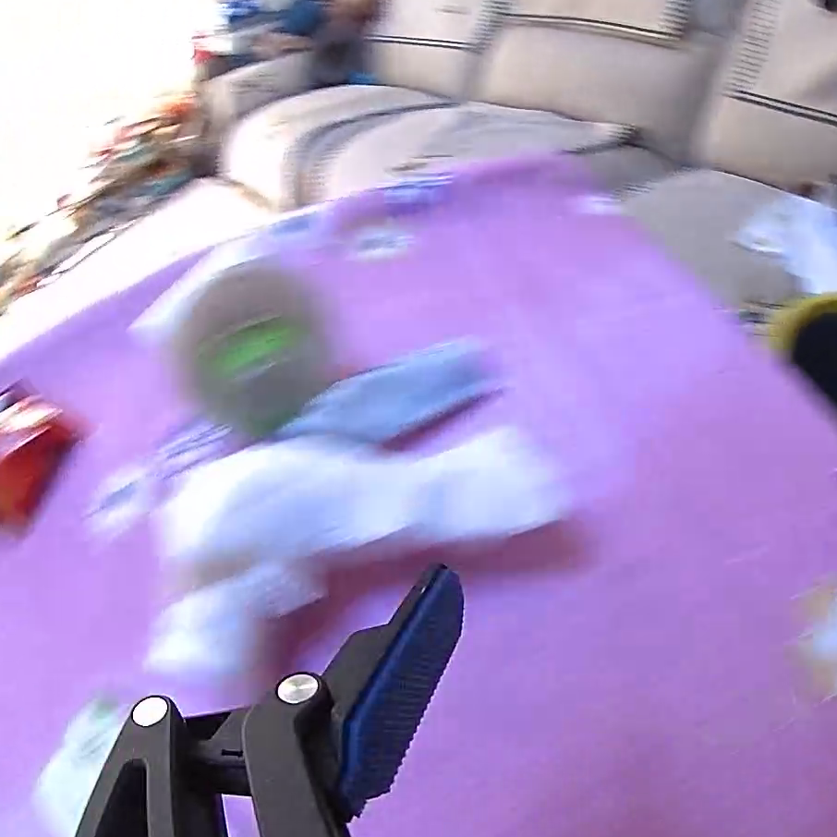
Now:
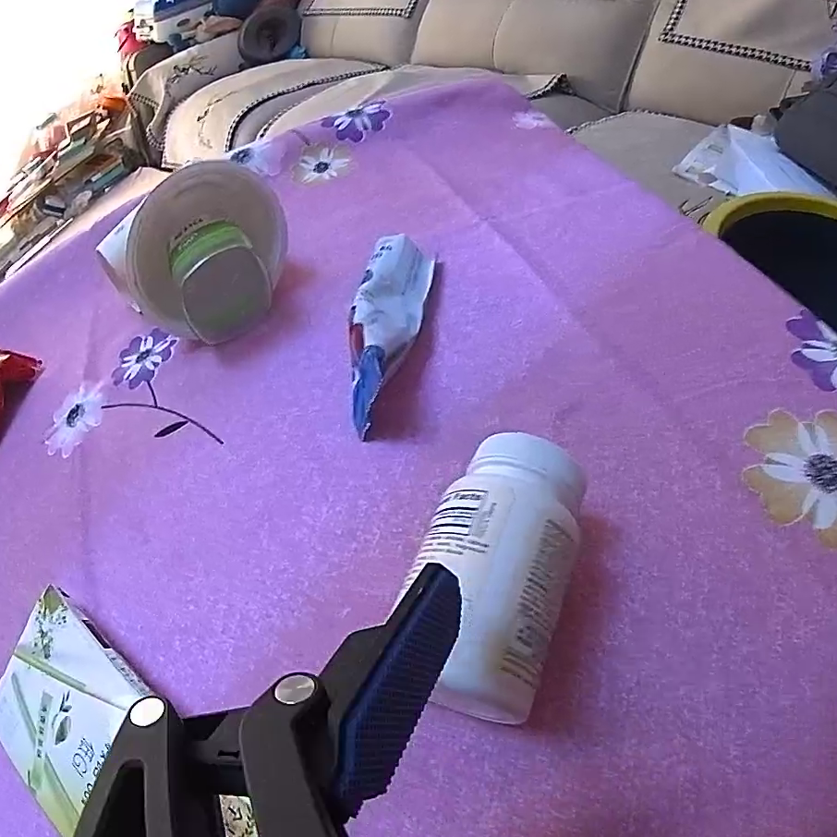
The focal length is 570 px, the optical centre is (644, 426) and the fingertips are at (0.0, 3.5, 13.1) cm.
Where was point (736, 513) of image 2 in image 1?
[773, 680]
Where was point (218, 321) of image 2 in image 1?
[265, 421]
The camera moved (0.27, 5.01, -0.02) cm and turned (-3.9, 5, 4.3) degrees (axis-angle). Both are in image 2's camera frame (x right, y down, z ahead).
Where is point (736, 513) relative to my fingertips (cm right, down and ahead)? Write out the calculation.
Same point in image 1: (773, 680)
Lens distortion: too large to triangulate
Estimated depth ≈ 21.9 cm
Right of the camera = (x - centre x) * depth / focal length = (736 - 644) * 21.9 / 570 = 3.5 cm
Down from the camera = (y - centre y) * depth / focal length = (513 - 426) * 21.9 / 570 = 3.3 cm
Offset = (right, down, depth) - fingertips = (3.5, 3.3, 21.9) - (0.0, 3.5, 13.1) = (3.5, -0.2, 8.8) cm
If I closed now, would that point be between the fingertips? no
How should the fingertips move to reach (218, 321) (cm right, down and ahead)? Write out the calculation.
Same point in image 1: (265, 421)
Lens distortion: too large to triangulate
Estimated depth ≈ 22.5 cm
Right of the camera ≈ -21.6 cm
Down from the camera ≈ -5.3 cm
Offset = (right, down, depth) - fingertips = (-21.6, -5.3, 22.5) - (0.0, 3.5, 13.1) = (-21.6, -8.8, 9.4) cm
If I closed now, would that point be between the fingertips? no
